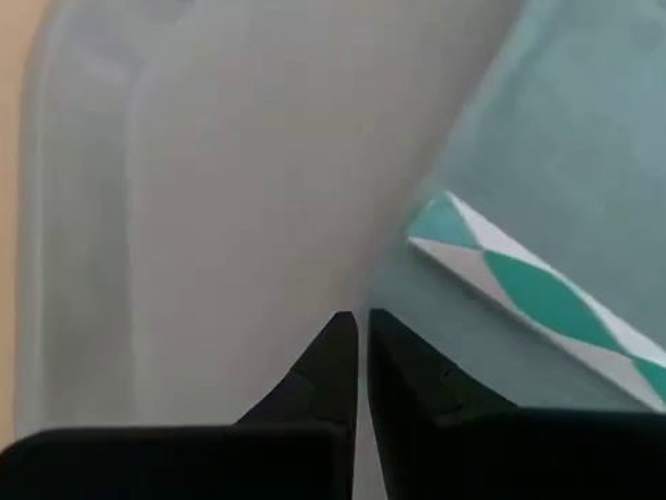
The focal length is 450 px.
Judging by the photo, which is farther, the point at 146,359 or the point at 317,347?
the point at 146,359

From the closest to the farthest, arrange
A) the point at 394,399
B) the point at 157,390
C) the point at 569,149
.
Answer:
the point at 394,399
the point at 569,149
the point at 157,390

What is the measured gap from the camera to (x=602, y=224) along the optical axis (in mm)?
98

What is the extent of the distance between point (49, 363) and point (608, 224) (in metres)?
0.151

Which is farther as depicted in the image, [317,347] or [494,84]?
[494,84]

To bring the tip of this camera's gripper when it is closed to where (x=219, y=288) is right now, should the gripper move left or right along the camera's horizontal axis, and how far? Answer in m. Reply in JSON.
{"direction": "left", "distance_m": 0.036}

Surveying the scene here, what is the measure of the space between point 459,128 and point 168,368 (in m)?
0.097

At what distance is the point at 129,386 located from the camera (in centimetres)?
12.3

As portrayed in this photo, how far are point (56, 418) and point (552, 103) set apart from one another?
15.4 centimetres

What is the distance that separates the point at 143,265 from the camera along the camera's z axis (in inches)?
4.98

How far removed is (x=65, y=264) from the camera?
132mm

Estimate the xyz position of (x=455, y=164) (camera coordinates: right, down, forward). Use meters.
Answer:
(0.029, -0.020, 0.107)

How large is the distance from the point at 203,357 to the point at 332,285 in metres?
0.040

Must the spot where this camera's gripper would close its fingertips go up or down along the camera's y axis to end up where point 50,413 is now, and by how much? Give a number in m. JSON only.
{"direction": "down", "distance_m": 0.029}

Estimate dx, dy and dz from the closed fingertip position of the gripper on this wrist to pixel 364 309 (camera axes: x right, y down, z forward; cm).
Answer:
(0.2, -0.4, 0.2)

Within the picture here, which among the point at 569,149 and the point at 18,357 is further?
the point at 18,357

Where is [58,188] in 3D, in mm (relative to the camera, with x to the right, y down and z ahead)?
(-84, -19, 134)

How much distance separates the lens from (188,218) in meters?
0.125

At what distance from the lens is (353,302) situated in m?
0.112

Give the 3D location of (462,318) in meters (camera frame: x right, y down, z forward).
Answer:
(0.030, 0.016, 0.106)

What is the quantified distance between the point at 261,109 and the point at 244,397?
3.07 inches

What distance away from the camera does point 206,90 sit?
129mm

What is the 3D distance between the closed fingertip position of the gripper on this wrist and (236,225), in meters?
0.043

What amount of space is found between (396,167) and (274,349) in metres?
0.055

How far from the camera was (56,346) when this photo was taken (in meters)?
0.129

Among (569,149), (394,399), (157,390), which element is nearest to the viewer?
(394,399)

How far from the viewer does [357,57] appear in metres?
0.121
